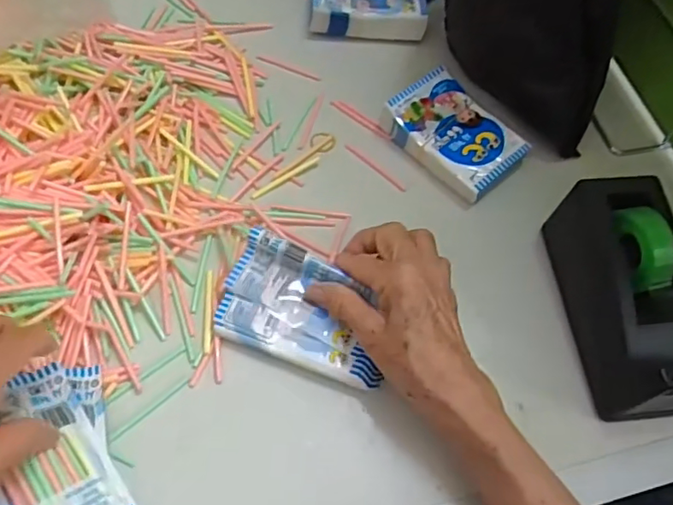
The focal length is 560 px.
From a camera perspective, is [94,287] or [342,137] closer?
[94,287]

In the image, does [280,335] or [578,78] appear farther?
[578,78]

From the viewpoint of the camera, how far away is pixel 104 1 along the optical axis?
48.2 centimetres

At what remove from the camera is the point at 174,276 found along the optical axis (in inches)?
15.82

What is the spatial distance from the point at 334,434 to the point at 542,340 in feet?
0.575

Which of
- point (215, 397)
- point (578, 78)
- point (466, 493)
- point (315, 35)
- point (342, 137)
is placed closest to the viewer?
point (466, 493)

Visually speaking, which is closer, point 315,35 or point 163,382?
point 163,382

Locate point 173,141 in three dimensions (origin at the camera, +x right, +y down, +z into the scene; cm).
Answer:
(-13.0, -8.8, 44.6)

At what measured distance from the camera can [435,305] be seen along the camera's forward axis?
1.091 feet

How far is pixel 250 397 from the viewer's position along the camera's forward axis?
0.369 metres

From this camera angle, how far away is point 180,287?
0.400m

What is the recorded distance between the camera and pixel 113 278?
1.269ft

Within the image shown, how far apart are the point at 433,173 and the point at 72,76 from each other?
0.291m

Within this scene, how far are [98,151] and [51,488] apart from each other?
0.227 meters

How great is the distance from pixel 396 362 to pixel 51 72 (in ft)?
1.096

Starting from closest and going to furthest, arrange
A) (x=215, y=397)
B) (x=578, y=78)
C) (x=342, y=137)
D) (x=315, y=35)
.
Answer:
(x=215, y=397)
(x=578, y=78)
(x=342, y=137)
(x=315, y=35)

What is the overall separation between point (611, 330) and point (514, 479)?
0.124 m

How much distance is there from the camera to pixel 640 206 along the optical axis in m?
0.363

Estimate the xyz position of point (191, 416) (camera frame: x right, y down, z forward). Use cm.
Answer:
(-9.4, 10.6, 36.2)

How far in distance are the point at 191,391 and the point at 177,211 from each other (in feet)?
0.436

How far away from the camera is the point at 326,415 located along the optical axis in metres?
0.365

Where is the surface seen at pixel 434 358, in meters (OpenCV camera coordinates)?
(0.055, 0.059, 0.316)

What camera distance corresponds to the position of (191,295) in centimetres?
39.8
